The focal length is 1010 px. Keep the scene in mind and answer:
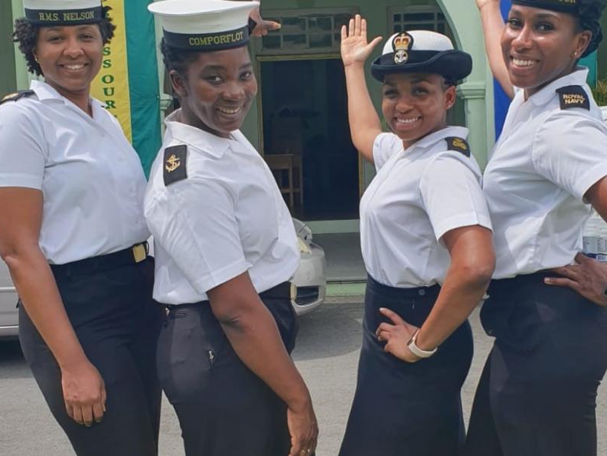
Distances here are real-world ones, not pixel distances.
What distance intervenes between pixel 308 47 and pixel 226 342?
11.0 meters

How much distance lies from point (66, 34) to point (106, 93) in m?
6.52

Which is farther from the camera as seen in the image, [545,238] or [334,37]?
[334,37]

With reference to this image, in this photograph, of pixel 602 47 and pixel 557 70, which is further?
pixel 602 47

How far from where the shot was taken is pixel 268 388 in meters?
2.52

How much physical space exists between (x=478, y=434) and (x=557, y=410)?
376 millimetres

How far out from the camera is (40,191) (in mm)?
2512

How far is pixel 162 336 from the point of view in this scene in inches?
101

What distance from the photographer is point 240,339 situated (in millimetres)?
2430

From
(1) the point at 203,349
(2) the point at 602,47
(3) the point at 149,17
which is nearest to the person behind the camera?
(1) the point at 203,349

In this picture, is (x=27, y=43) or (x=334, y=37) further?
(x=334, y=37)

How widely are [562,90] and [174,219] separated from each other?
1007 mm

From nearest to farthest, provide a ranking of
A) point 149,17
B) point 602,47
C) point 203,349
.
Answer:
point 203,349 → point 149,17 → point 602,47

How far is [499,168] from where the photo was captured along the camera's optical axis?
254 centimetres

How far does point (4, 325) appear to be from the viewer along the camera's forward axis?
6544 millimetres

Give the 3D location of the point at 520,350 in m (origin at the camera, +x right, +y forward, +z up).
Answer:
(0.55, 2.56, -0.31)

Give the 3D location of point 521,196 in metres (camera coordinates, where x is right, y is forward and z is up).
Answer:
(0.55, 2.52, 0.08)

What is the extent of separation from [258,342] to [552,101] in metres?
0.94

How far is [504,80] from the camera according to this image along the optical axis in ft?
10.5

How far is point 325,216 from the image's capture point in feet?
45.5

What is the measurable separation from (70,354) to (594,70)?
773cm

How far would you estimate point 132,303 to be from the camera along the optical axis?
271 centimetres

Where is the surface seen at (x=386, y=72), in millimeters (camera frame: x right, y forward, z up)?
(223, 2691, 415)
